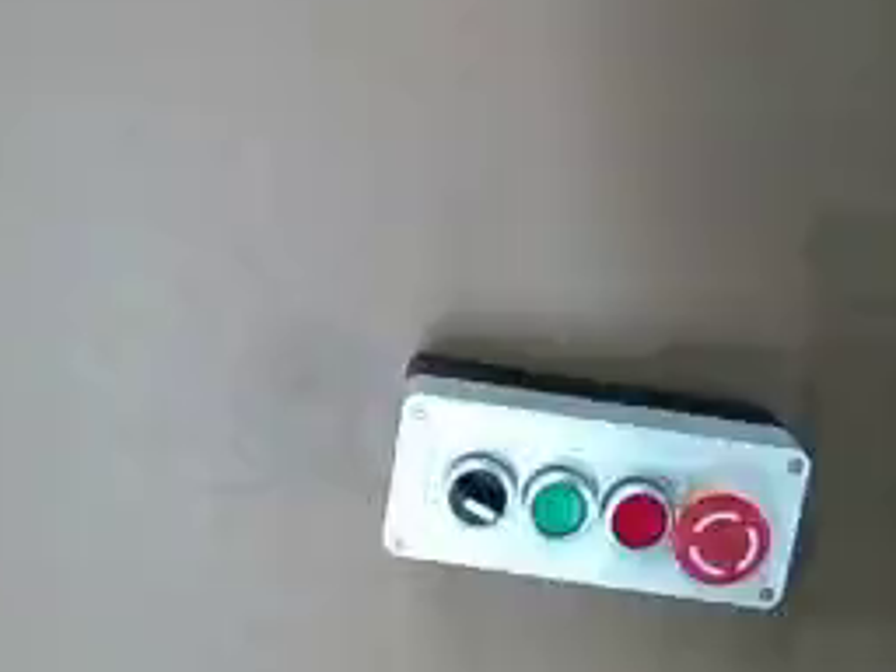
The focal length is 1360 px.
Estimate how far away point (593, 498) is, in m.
0.556
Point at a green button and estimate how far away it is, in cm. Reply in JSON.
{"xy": [558, 505], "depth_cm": 55.4}
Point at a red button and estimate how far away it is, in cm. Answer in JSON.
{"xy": [722, 540], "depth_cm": 54.4}
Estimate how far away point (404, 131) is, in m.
0.599
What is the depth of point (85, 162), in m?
0.603
